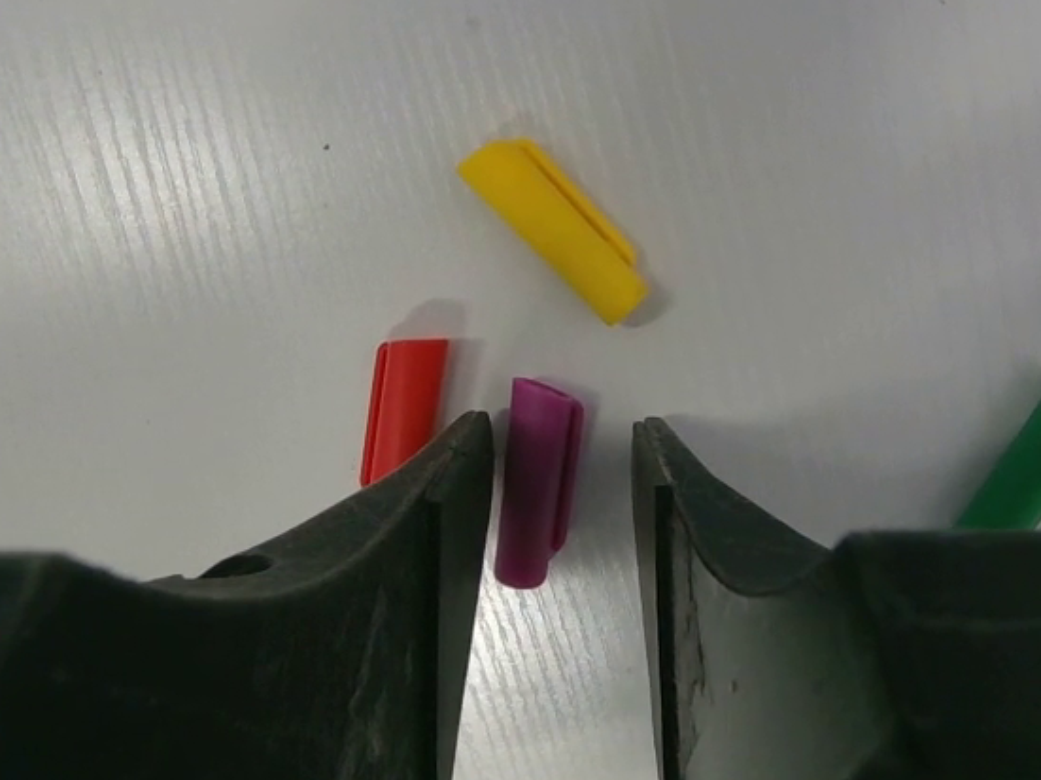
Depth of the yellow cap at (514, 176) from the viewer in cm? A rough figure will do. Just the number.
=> 14
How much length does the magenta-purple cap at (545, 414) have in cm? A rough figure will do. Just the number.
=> 4
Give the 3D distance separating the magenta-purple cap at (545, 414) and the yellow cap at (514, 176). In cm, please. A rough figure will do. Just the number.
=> 5
